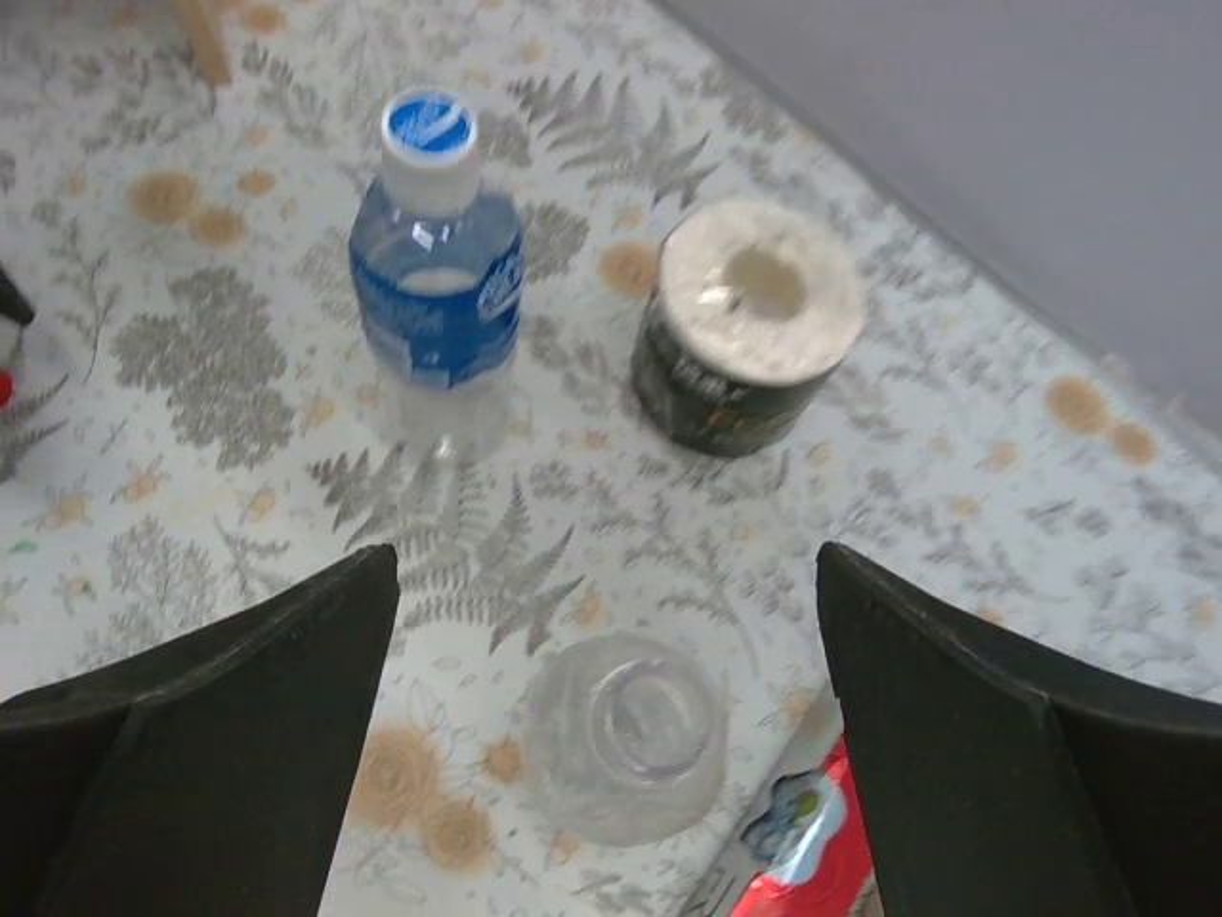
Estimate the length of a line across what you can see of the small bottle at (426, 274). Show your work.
True size ≈ 6.1 cm
Edges: (352, 274), (522, 274)
Apparent size = 522 - 352 = 170 px
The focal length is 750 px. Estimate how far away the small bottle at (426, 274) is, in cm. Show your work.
Distance = focal length × true size / apparent size = 750 × 6.1 / 170 = 26.9 cm
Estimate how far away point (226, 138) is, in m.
0.473
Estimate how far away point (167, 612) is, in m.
0.364
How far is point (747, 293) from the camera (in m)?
0.345
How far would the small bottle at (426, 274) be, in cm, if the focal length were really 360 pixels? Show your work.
Distance = focal length × true size / apparent size = 360 × 6.1 / 170 = 12.9 cm
